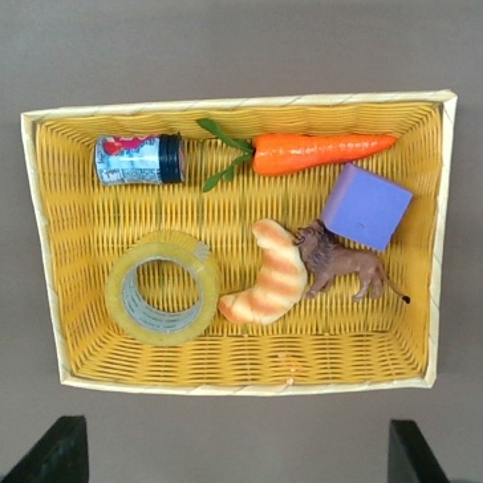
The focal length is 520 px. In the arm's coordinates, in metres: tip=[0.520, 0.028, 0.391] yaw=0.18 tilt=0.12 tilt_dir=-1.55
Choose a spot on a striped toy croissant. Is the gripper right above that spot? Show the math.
Striped toy croissant: pixel (263, 303)
Spot straight below the gripper: (269, 214)
Offset right in the image ~ -0.007 m
Offset up in the image ~ -0.088 m
Image right, in the arm's axes = (cos(yaw), sin(yaw)) = (cos(0.18), sin(0.18)) = (0.984, 0.179)
Image up, in the arm's axes = (-sin(yaw), cos(yaw)) = (-0.179, 0.984)
Move = offset right * image right + offset up * image up = -0.007 * (0.984, 0.179) + (-0.088) * (-0.179, 0.984) = (0.009, -0.088) m
Target = tip + move = (0.520, 0.028) + (0.009, -0.088) = (0.529, -0.060) m
Distance to move = sqrt(0.009**2 + (-0.088)**2) = 0.088 m
Lined up (within 0.02 m)? 0.088 >= 0.02, so no
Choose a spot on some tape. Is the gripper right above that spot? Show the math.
Tape: pixel (150, 325)
Spot straight below the gripper: (269, 214)
Offset right in the image ~ -0.124 m
Offset up in the image ~ -0.107 m
Image right, in the arm's axes = (cos(yaw), sin(yaw)) = (cos(0.18), sin(0.18)) = (0.984, 0.179)
Image up, in the arm's axes = (-sin(yaw), cos(yaw)) = (-0.179, 0.984)
Move = offset right * image right + offset up * image up = -0.124 * (0.984, 0.179) + (-0.107) * (-0.179, 0.984) = (-0.103, -0.127) m
Target = tip + move = (0.520, 0.028) + (-0.103, -0.127) = (0.417, -0.099) m
Distance to move = sqrt((-0.103)**2 + (-0.127)**2) = 0.164 m
Lined up (within 0.02 m)? 0.164 >= 0.02, so no
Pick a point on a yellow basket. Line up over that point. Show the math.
Yellow basket: pixel (333, 345)
Spot straight below the gripper: (269, 214)
Offset right in the image ~ 0.068 m
Offset up in the image ~ -0.144 m
Image right, in the arm's axes = (cos(yaw), sin(yaw)) = (cos(0.18), sin(0.18)) = (0.984, 0.179)
Image up, in the arm's axes = (-sin(yaw), cos(yaw)) = (-0.179, 0.984)
Move = offset right * image right + offset up * image up = 0.068 * (0.984, 0.179) + (-0.144) * (-0.179, 0.984) = (0.093, -0.130) m
Target = tip + move = (0.520, 0.028) + (0.093, -0.130) = (0.613, -0.102) m
Distance to move = sqrt(0.093**2 + (-0.130)**2) = 0.160 m
Lined up before the move (within 0.02 m)? 0.160 >= 0.02, so no
